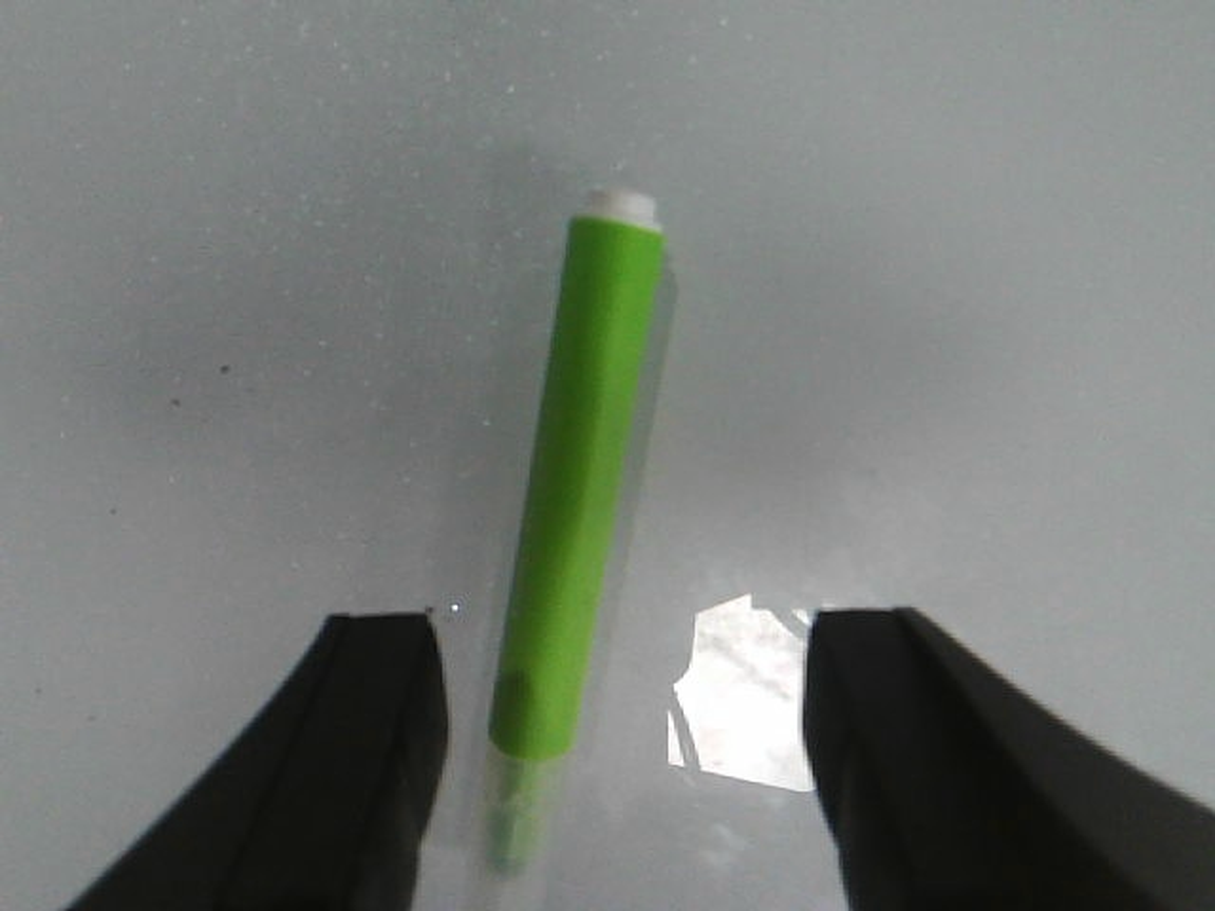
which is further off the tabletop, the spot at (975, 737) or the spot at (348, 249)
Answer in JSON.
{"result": "spot at (975, 737)"}
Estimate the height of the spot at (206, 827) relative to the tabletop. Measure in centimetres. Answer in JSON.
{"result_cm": 9.4}
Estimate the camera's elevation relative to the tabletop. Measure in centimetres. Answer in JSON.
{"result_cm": 16.5}
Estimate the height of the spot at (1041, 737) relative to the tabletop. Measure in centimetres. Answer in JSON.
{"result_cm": 8.5}
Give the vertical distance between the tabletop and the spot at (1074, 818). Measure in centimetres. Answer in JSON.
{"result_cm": 9.6}
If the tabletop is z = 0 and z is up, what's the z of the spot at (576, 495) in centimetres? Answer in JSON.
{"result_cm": 1.6}
